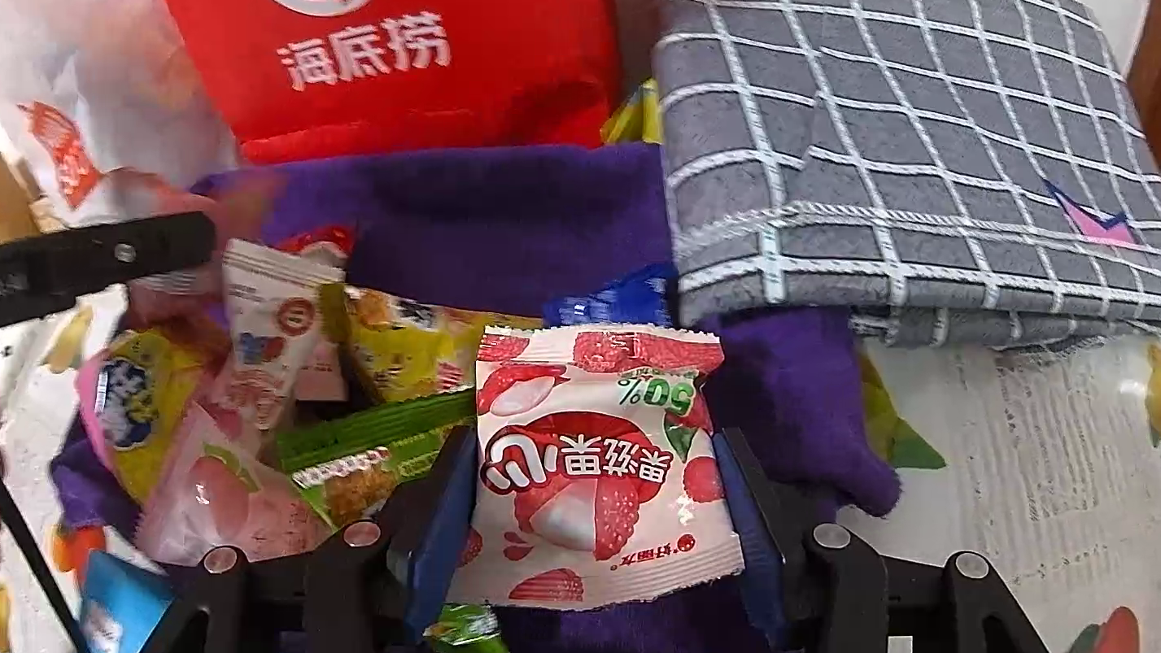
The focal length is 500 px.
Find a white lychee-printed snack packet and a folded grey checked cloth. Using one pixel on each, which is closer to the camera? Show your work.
White lychee-printed snack packet: pixel (600, 472), depth ≈ 10.2 cm
Folded grey checked cloth: pixel (912, 139), depth ≈ 17.2 cm
Compare the depths: 10.2 < 17.2
Closer: white lychee-printed snack packet
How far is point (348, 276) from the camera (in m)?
0.223
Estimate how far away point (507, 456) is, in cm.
10.4
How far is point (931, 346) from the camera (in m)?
0.172
